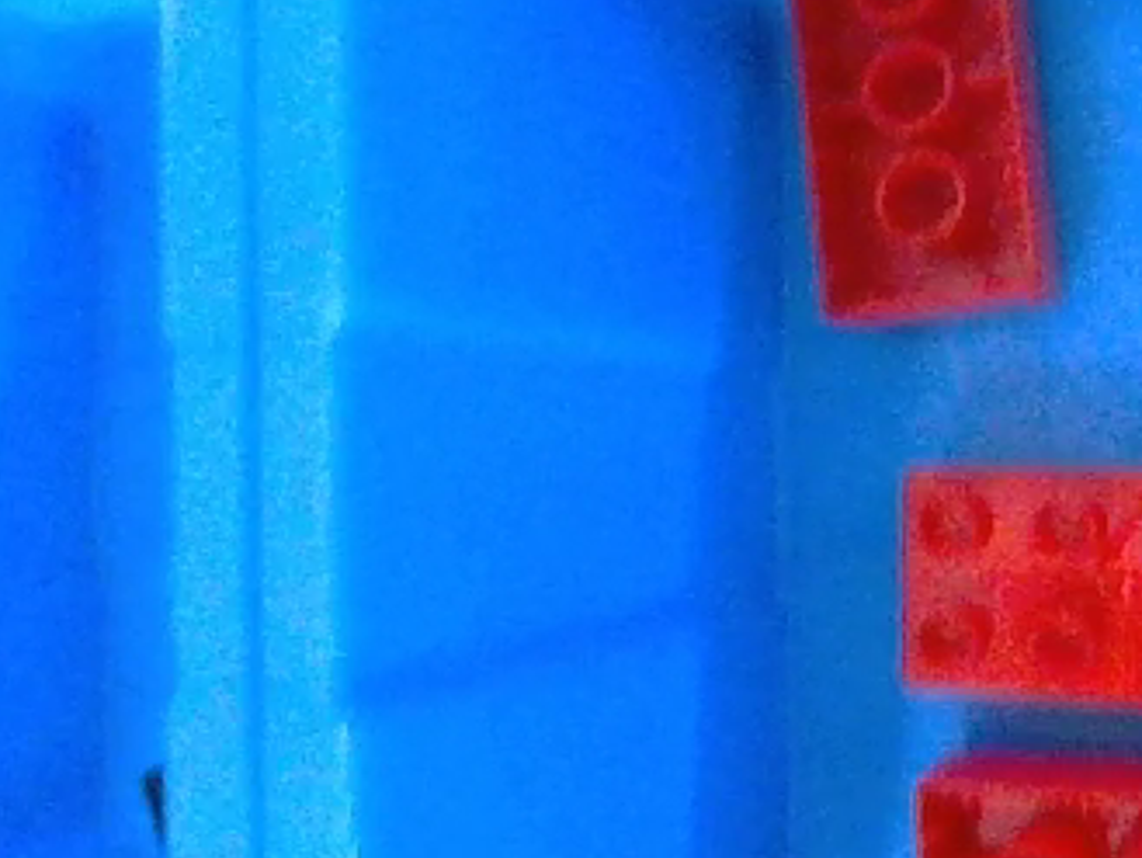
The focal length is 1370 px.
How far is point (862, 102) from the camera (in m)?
0.201
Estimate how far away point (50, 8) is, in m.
0.254
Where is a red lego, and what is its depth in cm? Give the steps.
Pixel: (925, 133)
Opposite edges: (802, 97), (1033, 70)
Size in the image = sqrt((1033 - 802)^2 + (97 - 70)^2) = 233 px
True size: about 3.4 cm
Depth = focal length * true size / size in the image = 1370 * 3.4 / 233 = 20.0 cm
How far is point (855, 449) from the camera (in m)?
0.218
